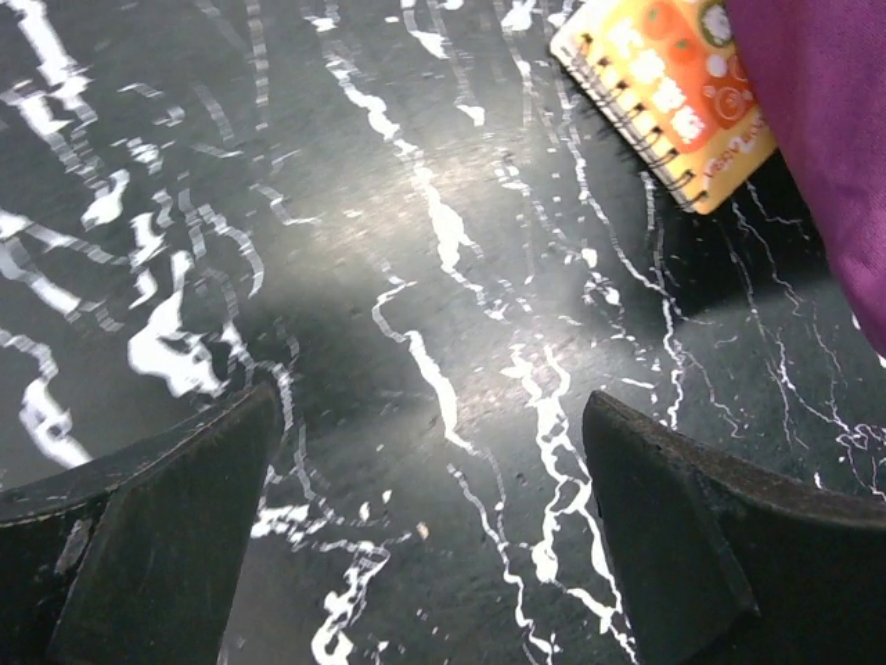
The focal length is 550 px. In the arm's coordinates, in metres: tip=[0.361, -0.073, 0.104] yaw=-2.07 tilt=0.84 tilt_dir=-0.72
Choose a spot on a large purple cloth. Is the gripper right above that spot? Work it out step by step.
Large purple cloth: at (813, 54)
Spot straight below the gripper: (381, 367)
Error right in the picture ≈ 0.140 m
Error up in the picture ≈ 0.114 m
Picture right, in the arm's axes = (cos(yaw), sin(yaw)) = (cos(-2.07), sin(-2.07)) = (-0.479, -0.878)
Picture up, in the arm's axes = (-sin(yaw), cos(yaw)) = (0.878, -0.479)
Move = error right × picture right + error up × picture up = 0.140 × (-0.479, -0.878) + 0.114 × (0.878, -0.479) = (0.033, -0.178) m
Goal = tip + move = (0.361, -0.073) + (0.033, -0.178) = (0.394, -0.251) m
Distance to move = √(0.033² + (-0.178)²) = 0.181 m
Lined up (within 0.02 m)? 0.181 ≥ 0.02, so no
